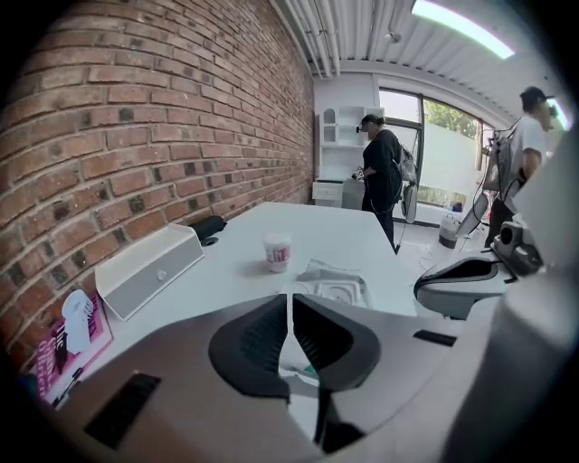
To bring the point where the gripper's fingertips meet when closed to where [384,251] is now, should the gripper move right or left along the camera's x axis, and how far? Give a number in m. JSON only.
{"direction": "right", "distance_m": 0.254}

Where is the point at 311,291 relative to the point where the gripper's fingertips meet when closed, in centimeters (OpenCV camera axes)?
(2.8, 4.1, 8.3)

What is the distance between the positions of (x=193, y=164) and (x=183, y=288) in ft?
1.260

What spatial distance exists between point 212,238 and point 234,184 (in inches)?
11.59

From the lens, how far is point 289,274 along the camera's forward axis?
27.3 centimetres

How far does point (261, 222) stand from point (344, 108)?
2.398 meters

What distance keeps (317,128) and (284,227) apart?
7.627 ft

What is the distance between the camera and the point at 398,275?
243mm

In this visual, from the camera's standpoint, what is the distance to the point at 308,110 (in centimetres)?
157.8

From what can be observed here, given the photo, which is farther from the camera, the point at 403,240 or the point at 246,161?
the point at 403,240

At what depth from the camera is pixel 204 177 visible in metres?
0.428

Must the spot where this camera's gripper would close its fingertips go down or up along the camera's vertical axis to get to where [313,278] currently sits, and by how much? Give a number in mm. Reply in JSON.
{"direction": "down", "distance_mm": 28}

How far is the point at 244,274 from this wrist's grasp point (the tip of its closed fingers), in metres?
0.196

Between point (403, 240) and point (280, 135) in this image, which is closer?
point (280, 135)

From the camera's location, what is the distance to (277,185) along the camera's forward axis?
39.86 inches

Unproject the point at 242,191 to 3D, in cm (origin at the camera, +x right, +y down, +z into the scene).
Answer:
(-22.5, -18.8, 64.2)

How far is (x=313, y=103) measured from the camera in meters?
1.788

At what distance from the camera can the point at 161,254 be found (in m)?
0.215

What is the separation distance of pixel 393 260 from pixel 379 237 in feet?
0.402

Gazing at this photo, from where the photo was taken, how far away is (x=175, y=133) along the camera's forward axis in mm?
288

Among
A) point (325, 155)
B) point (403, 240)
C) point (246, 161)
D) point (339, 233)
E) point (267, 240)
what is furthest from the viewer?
point (325, 155)

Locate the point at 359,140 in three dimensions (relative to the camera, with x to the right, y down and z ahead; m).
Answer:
(1.144, -1.410, 1.793)

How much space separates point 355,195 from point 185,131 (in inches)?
80.30

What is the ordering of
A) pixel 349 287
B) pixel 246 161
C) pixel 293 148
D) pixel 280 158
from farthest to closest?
pixel 293 148, pixel 280 158, pixel 246 161, pixel 349 287

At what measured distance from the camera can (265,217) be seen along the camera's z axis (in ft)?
1.893

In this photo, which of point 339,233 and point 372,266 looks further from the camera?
point 339,233

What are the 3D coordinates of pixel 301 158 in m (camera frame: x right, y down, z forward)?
(0.172, -0.859, 1.545)
